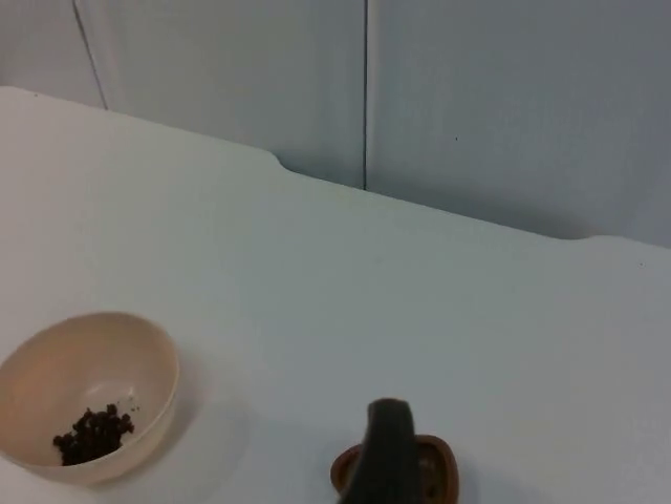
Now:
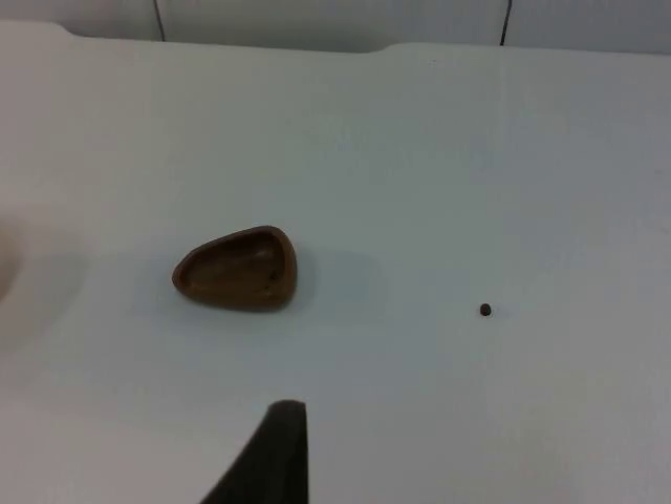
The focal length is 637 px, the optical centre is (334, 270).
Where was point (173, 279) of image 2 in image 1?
[331, 474]
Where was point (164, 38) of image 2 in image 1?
[365, 185]
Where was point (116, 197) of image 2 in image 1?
[294, 355]
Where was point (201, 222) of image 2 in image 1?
[368, 403]
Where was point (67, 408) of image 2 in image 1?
out of view
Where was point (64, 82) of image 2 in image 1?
[269, 216]
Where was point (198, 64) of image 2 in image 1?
[394, 220]
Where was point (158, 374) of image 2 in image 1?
out of view
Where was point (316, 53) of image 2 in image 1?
[513, 228]
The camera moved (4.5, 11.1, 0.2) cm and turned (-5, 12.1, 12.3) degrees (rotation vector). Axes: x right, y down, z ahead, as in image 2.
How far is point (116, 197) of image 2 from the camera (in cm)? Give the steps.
Match in image 1: (294, 355)
Lens distortion: small
Corrected for the turn = (294, 355) rotated by (5, -12.1, -12.3) degrees = (171, 322)
Shift in y = 322 - 197 = 125 px
Pixels from centre = 322 - 270 = 52 px
Depth = (focal length × move down - pixels from centre × move ahead) / shift = (637 × 11.1 - 52 × 0.2) / 125 = (7070.7 - 10.4) / 125 = 7060.3 / 125 = 56.5 cm
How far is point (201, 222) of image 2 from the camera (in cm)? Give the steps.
Match in image 1: (368, 403)
Lens distortion: small
Corrected for the turn = (368, 403) rotated by (5, -12.1, -12.3) degrees = (256, 351)
Shift in y = 351 - 222 = 129 px
Pixels from centre = 351 - 270 = 81 px
Depth = (focal length × move down - pixels from centre × move ahead) / shift = (637 × 11.1 - 81 × 0.2) / 129 = (7070.7 - 16.2) / 129 = 7054.5 / 129 = 54.7 cm
